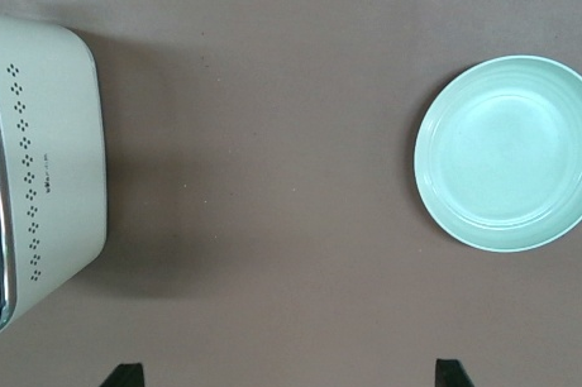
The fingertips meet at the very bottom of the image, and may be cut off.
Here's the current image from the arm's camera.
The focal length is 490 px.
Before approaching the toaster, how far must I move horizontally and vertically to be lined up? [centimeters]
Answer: Left 21.3 centimetres, up 8.6 centimetres
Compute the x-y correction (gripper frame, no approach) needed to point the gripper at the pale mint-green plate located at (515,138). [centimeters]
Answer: Right 20.6 centimetres, up 8.3 centimetres
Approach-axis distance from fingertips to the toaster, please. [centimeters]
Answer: 18.8 centimetres
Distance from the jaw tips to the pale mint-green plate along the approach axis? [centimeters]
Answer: 34.6 centimetres
